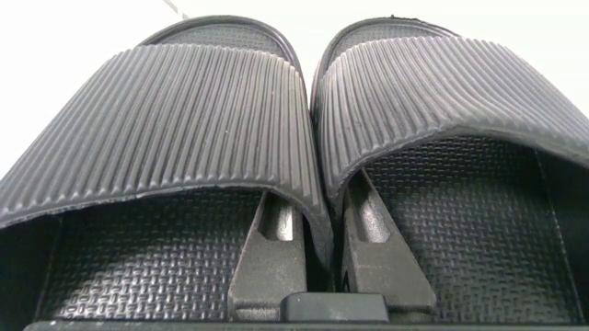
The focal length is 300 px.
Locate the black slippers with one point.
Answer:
(313,138)

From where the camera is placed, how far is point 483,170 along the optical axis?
114mm
